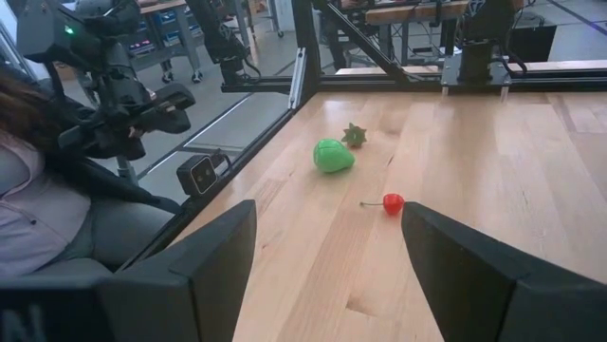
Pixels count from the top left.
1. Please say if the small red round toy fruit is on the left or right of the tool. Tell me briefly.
Looks like right.
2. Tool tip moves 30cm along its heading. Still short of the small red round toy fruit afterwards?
No
